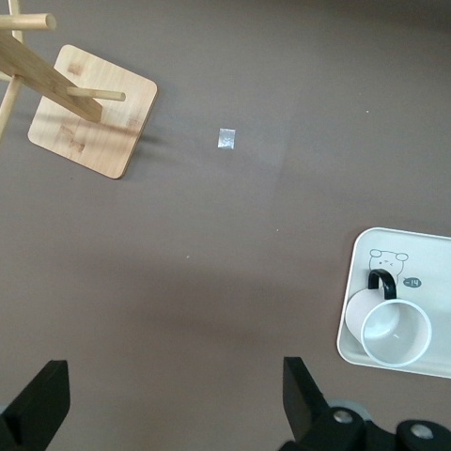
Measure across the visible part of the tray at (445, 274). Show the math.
Real size ~ 21.8 cm
Edges: (416, 372), (435, 236)
Size in pixels = sqrt((435 - 416)**2 + (372 - 236)**2) = 137 px
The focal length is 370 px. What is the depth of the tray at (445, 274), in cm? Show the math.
Distance = focal length * real size / size in pixels = 370 * 21.8 / 137 = 58.9 cm
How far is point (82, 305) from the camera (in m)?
0.587
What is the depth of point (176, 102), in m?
0.556
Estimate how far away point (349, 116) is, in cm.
54.7
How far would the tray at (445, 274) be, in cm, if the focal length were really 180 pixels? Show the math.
Distance = focal length * real size / size in pixels = 180 * 21.8 / 137 = 28.6 cm
